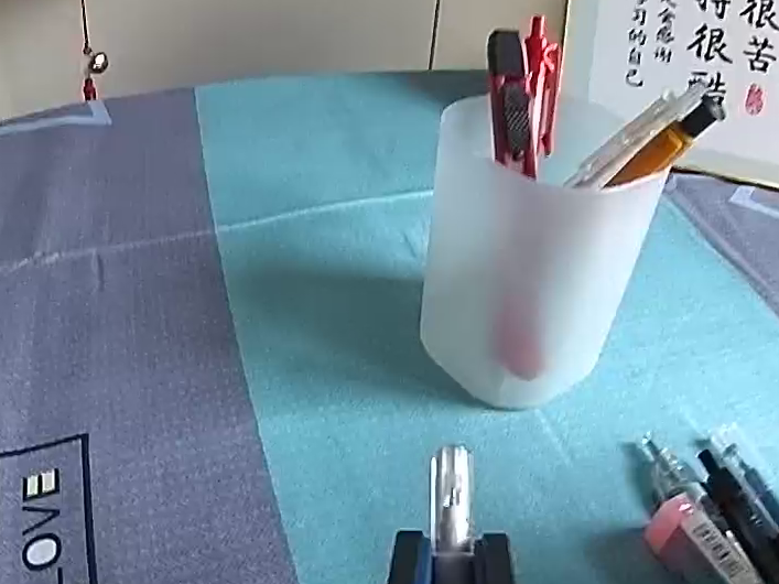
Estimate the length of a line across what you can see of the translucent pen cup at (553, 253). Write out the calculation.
True span ≈ 7.0 cm
Opposite edges: (429, 241), (635, 262)
Apparent span = √((635 - 429)² + (262 - 241)²) = 207 px
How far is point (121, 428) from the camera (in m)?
0.219
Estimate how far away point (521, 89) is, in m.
0.214
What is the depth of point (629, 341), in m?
0.289
